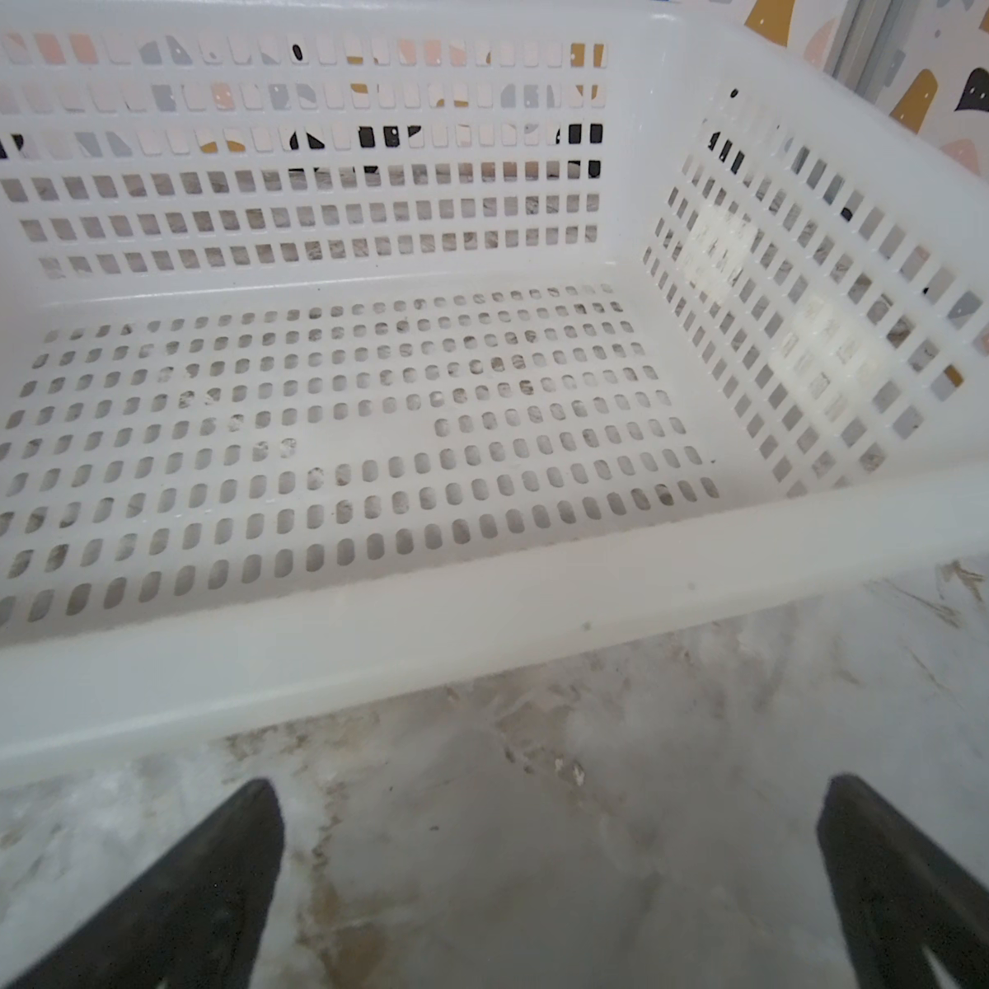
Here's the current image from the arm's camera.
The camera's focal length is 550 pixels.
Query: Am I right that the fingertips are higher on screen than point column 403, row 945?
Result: Yes
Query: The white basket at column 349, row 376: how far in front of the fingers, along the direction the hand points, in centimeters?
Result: ~16.1 cm
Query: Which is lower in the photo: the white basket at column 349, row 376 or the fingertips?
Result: The fingertips
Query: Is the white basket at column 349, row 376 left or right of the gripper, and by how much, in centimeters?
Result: Left by 8.7 cm
